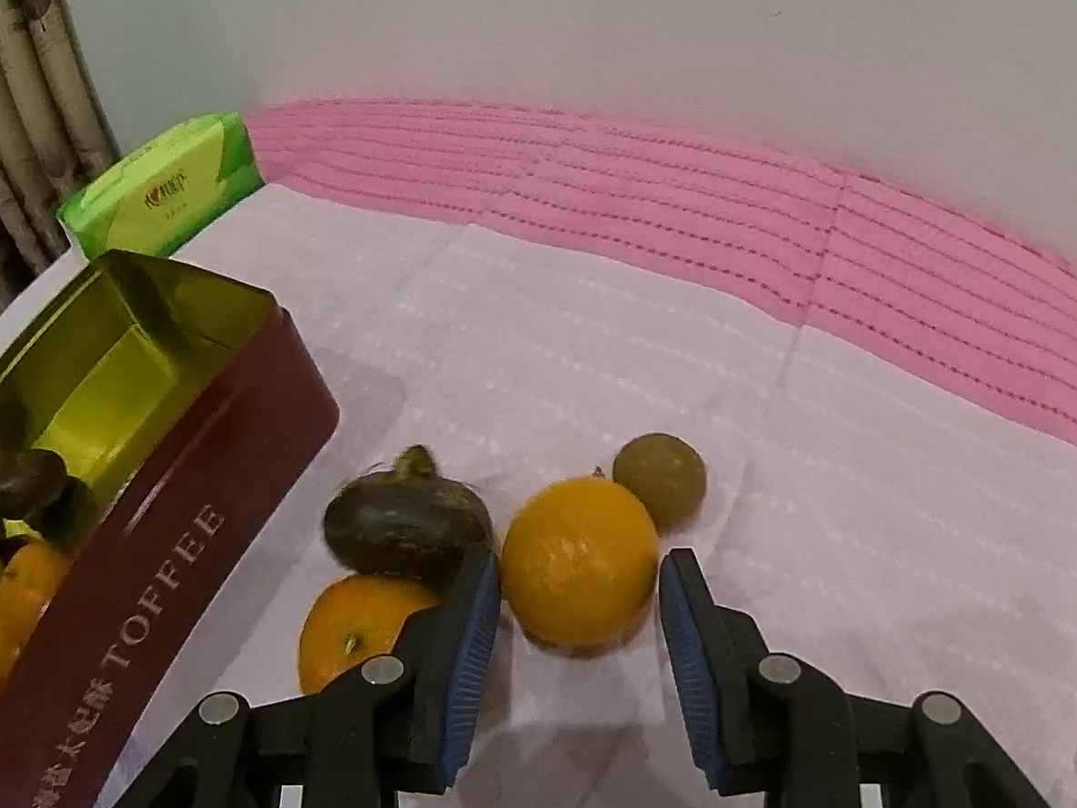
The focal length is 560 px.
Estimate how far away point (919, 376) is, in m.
0.178
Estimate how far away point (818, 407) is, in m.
0.173
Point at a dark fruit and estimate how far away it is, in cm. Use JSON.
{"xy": [407, 520], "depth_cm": 12.1}
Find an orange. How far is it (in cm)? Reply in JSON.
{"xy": [578, 560], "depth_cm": 11.2}
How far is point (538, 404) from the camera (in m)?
0.181
